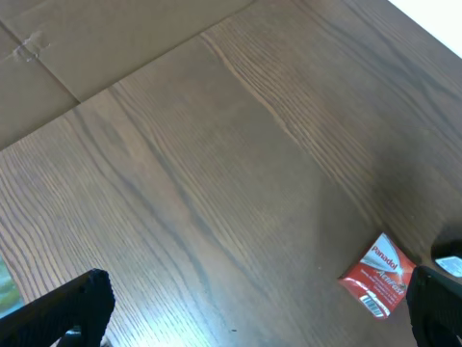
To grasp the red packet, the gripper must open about 3 inches.
